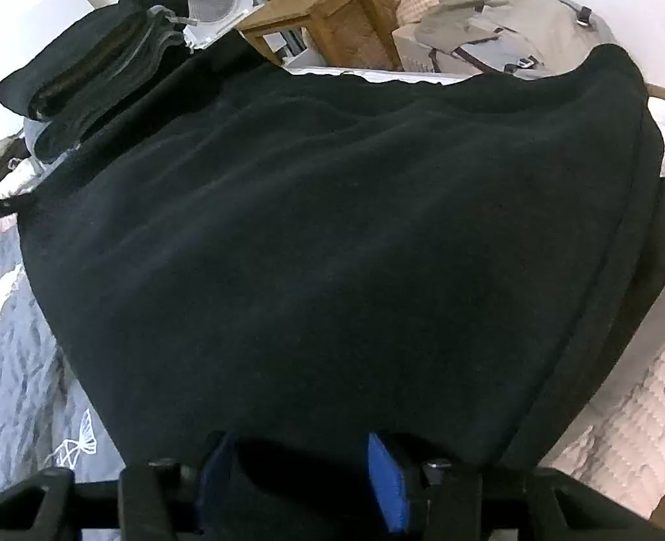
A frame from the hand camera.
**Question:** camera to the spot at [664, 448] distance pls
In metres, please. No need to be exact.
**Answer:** Depth: 0.20 metres.

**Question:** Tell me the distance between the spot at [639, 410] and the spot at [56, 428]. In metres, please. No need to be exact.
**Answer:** That's roughly 0.47 metres.

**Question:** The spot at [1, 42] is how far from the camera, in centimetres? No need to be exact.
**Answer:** About 136 centimetres from the camera.

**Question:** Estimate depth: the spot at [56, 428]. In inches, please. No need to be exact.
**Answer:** Maybe 15 inches.

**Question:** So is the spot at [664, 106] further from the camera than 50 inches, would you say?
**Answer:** no

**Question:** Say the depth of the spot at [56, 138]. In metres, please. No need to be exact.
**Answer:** It's 0.61 metres away.

